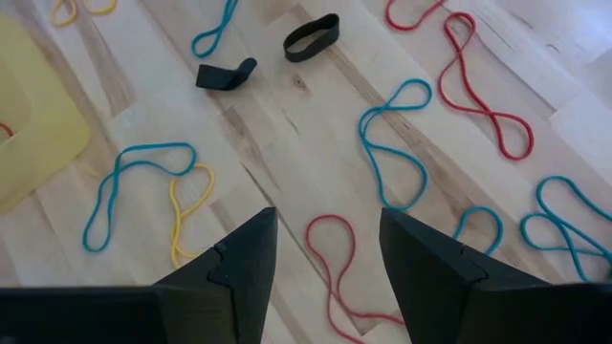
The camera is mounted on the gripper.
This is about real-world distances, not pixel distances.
**Question:** I want to know how far the spot at pixel <86, 273> is from the spot at pixel <31, 255>.
**Answer:** 6.0 cm

**Question:** Estimate the camera's range to the spot at pixel <335, 75>.
**Answer:** 27.9 cm

**Question:** what depth is the spot at pixel <500, 97> at
**Answer:** 25.7 cm

**Question:** Does the gap between the lens and the spot at pixel <86, 273> exceed 58 cm? Write 1 for yes and 0 for no.
**Answer:** 0

